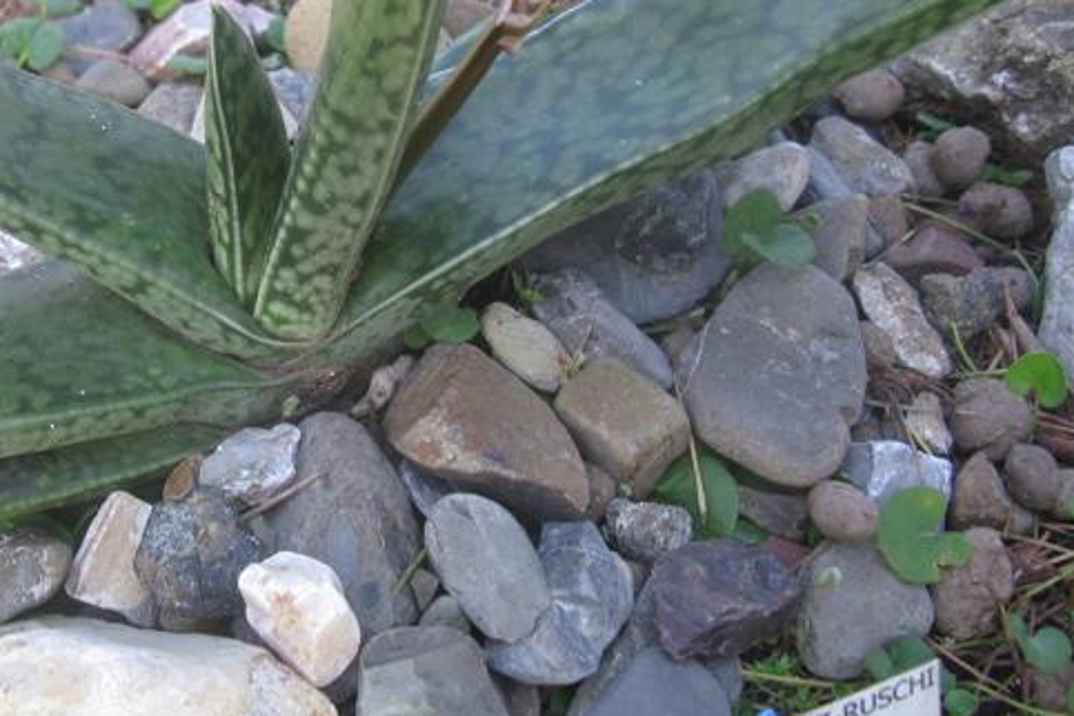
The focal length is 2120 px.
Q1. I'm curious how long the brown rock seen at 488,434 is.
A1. 0.053 m

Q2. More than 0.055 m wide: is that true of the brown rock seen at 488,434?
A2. No

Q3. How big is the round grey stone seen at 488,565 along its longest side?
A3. 0.037 m

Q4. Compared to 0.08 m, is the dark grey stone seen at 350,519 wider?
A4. No

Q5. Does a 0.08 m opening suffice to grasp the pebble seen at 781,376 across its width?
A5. Yes

